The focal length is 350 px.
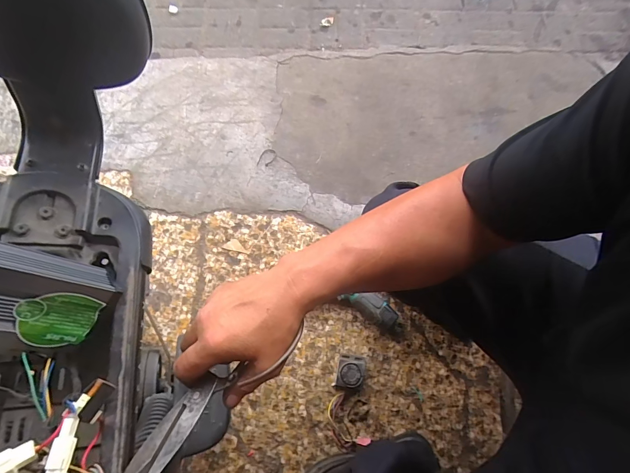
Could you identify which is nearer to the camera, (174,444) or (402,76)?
(174,444)

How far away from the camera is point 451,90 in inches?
43.14

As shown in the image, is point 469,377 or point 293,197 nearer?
point 469,377

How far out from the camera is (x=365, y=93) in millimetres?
1063

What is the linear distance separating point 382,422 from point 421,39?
1214 mm

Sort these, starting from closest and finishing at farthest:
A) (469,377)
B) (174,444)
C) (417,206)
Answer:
(174,444) < (417,206) < (469,377)

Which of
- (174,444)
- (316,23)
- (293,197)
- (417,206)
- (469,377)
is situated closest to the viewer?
(174,444)

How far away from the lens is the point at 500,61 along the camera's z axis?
3.772 ft

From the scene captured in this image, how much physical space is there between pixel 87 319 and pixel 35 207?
11.4 centimetres

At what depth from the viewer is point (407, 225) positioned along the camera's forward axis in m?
0.326

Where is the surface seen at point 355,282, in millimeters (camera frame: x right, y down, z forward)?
(37, 43, 321)

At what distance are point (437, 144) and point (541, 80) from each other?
471 mm

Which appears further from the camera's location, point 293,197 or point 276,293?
point 293,197

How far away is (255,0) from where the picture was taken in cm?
128.2

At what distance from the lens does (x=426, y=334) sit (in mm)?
762

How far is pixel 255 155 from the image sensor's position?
93.2 centimetres

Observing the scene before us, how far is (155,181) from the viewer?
2.912 ft

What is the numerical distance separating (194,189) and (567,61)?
1.260m

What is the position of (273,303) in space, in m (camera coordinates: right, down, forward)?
(-0.036, 0.058, 0.297)

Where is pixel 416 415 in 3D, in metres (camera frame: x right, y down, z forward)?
(0.209, 0.366, 0.708)

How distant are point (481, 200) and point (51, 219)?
1.276ft

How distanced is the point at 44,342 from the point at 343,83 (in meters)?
1.037

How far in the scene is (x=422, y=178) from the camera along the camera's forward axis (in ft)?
2.954
